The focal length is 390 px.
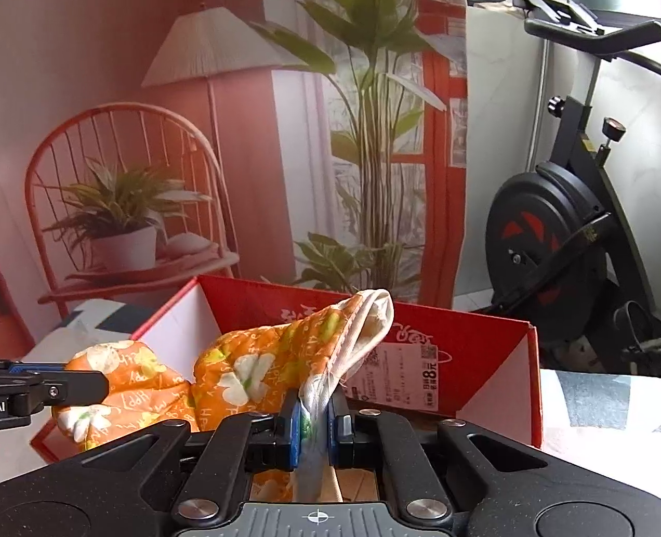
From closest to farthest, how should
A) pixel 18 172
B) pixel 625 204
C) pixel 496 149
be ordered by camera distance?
pixel 18 172
pixel 625 204
pixel 496 149

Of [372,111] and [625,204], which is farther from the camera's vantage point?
[625,204]

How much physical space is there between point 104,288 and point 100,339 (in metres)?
0.28

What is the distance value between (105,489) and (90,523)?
10 mm

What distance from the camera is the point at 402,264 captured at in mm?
859

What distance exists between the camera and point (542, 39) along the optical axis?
0.96m

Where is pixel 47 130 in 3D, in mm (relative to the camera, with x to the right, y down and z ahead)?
(-514, -270, 542)

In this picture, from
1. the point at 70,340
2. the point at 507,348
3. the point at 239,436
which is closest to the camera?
the point at 239,436

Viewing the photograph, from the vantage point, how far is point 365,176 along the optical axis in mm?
745

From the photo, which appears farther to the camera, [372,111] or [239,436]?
[372,111]

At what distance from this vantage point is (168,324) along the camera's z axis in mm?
324

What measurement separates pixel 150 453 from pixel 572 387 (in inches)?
17.49

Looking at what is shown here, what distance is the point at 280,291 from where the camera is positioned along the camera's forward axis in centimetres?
33.7

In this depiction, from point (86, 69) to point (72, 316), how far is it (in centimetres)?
43.6

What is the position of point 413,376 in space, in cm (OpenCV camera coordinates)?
(7.3, 9.2, 32.3)

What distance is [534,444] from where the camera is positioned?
0.591ft

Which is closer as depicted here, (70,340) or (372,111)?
(70,340)

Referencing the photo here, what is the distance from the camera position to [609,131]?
24.25 inches

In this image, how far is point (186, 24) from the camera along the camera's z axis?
1.745ft

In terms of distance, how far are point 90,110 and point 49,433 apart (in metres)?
0.58

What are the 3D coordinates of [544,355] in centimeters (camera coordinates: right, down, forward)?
(61.8, 23.4, 97.2)

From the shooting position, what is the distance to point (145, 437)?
78 millimetres

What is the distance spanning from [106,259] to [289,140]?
0.43 meters
